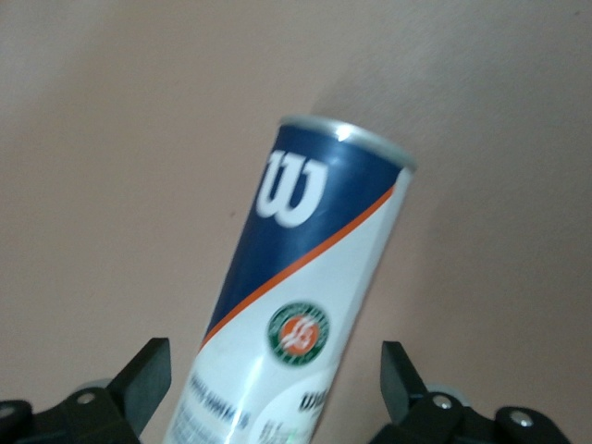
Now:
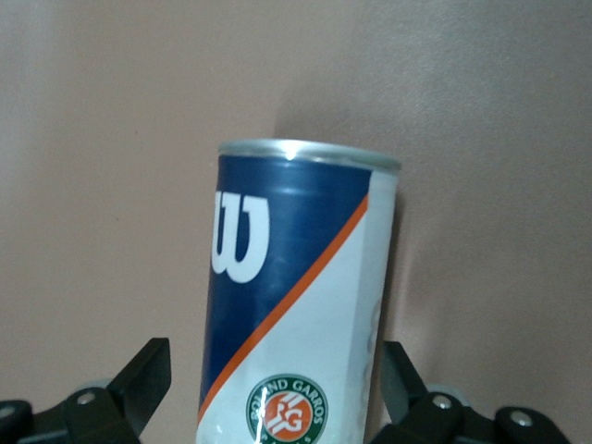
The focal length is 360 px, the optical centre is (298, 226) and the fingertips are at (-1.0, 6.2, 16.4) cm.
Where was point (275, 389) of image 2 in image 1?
[296, 312]
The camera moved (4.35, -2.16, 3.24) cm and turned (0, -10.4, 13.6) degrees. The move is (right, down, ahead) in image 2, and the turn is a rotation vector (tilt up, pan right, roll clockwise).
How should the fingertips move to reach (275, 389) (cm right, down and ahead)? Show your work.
In image 1: (296, 312)
Lens distortion: small
Without the rotation = (296, 312) rotated by (0, 10.4, -13.6) degrees = (382, 304)
Shift in x = 382 - 275 = 107 px
Pixels from centre = 382 - 298 = 84 px
Depth = (focal length * move right - pixels from centre * move ahead) / shift = (360 * 4.35 - 84 * 3.24) / 107 = (1566 - 272.16) / 107 = 1293.84 / 107 = 12.1 cm
Right of the camera = (x - centre x) * depth / focal length = (275 - 298) * 12.1 / 360 = -0.8 cm
Down from the camera = (y - centre y) * depth / focal length = (389 - 226) * 12.1 / 360 = 5.5 cm
Offset = (right, down, depth) - fingertips = (-0.8, 5.5, 12.1) - (-1.0, 6.2, 16.4) = (0.2, -0.7, -4.3) cm
If I closed now, would that point be between the fingertips? maybe
